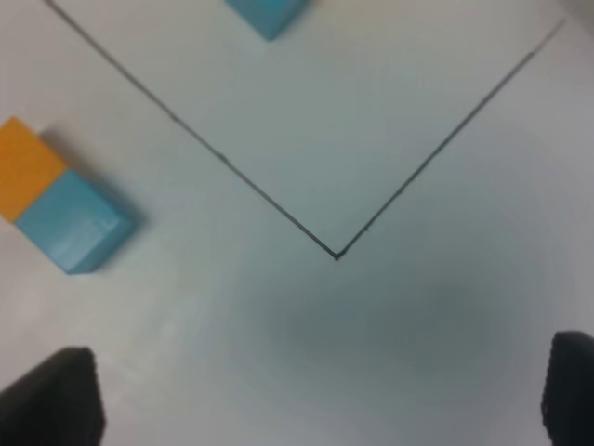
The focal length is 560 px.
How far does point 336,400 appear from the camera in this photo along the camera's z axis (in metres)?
0.334

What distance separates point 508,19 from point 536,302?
0.591 ft

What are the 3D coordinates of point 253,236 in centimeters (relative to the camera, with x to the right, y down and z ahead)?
(-2.6, 0.8, 33.5)

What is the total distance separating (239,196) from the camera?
1.100ft

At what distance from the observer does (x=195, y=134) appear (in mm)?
336

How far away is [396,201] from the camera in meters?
0.347

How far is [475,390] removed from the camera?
0.344m

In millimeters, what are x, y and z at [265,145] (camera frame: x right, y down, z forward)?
(-19, -47, 339)

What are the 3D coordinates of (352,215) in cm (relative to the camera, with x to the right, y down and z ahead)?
(3.4, -0.5, 34.3)

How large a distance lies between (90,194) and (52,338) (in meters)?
0.088

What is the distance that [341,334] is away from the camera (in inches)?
13.27

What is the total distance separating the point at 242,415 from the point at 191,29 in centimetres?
22.9

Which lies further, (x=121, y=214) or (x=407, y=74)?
(x=407, y=74)

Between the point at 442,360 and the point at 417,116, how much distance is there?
0.490 ft

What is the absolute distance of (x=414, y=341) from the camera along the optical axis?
1.122 feet

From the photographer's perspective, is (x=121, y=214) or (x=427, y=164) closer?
(x=121, y=214)

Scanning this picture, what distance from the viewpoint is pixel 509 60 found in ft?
1.186

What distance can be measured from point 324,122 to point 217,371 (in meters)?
0.161

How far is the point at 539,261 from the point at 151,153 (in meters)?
0.245

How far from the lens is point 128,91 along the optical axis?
0.334 m
